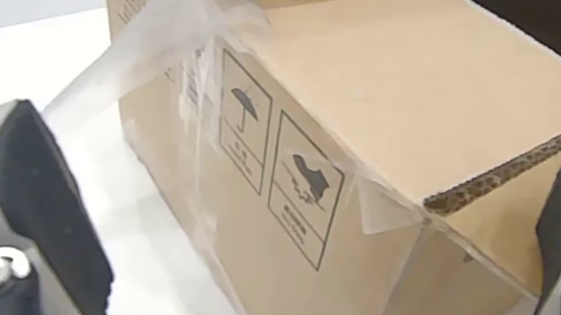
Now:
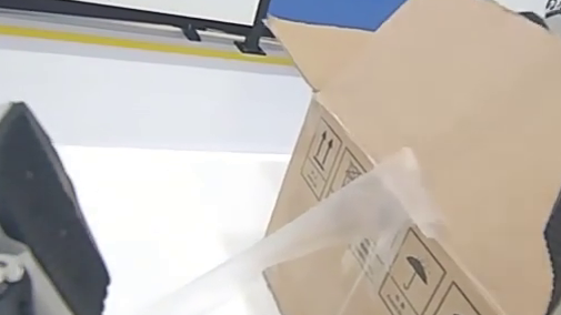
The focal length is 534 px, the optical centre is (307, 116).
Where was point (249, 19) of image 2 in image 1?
out of view
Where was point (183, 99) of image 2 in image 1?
out of view
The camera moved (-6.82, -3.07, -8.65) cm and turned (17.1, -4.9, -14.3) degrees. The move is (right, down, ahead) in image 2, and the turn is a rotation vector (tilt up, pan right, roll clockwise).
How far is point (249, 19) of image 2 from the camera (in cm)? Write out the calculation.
Same point in image 1: out of view, so can't triangulate
Estimated depth ≈ 269.2 cm
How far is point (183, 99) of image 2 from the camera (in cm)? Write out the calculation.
Same point in image 1: out of view, so can't triangulate
Estimated depth ≈ 208.7 cm
